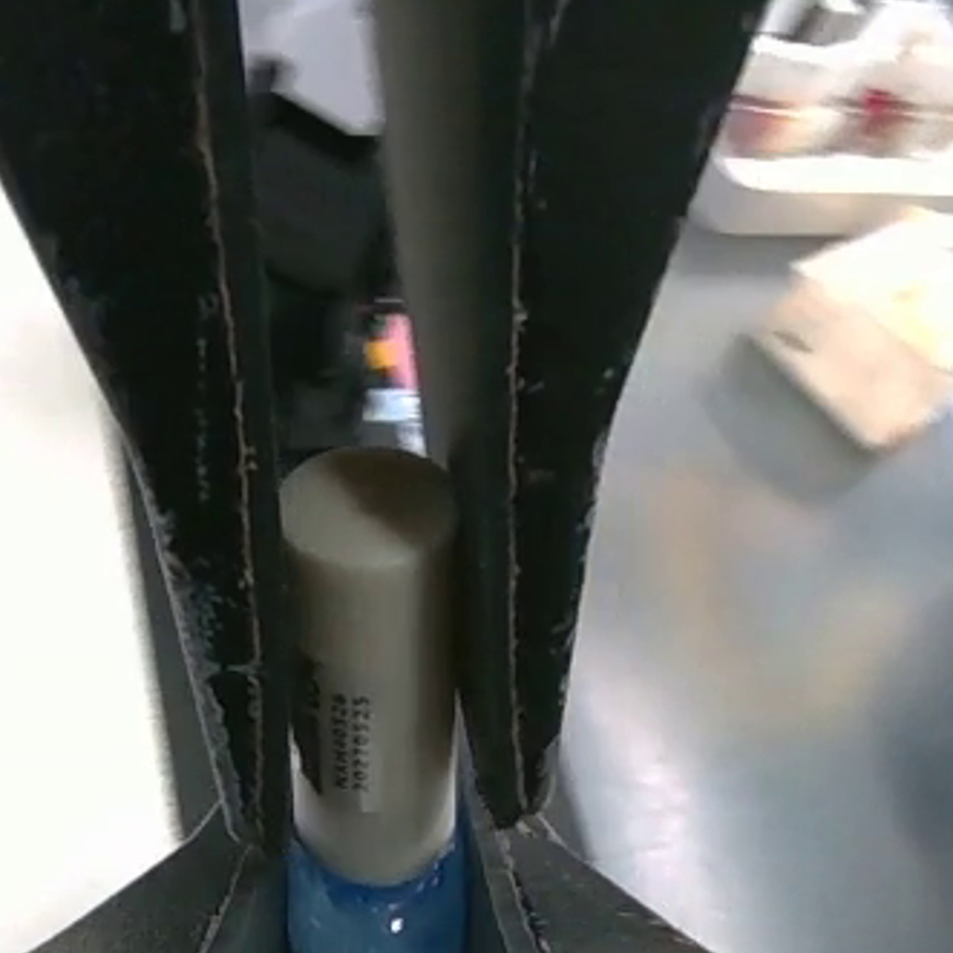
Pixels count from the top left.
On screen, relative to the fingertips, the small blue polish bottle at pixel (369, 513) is higher.
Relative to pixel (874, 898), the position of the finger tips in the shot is higher.
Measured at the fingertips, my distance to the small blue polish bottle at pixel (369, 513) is 2.7 inches.
